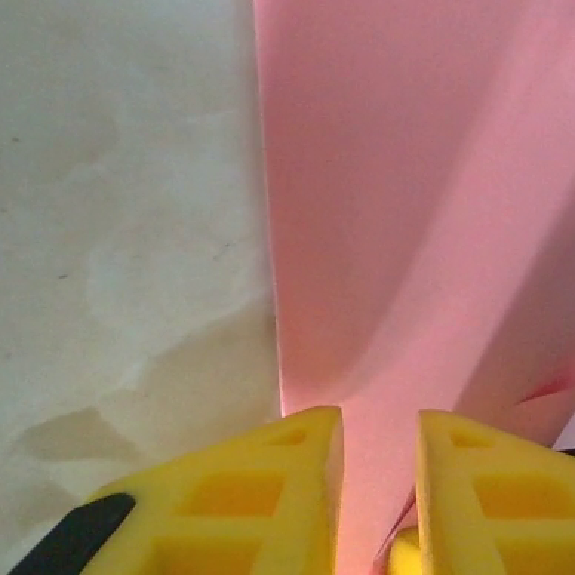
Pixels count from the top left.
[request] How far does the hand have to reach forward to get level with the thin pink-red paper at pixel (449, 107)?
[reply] Looks like 2.9 centimetres.
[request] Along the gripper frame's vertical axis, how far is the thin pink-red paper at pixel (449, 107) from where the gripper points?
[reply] You'd move 4.6 centimetres up.
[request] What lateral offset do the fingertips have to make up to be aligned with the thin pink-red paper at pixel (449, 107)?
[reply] It comes to 1.2 centimetres to the right.
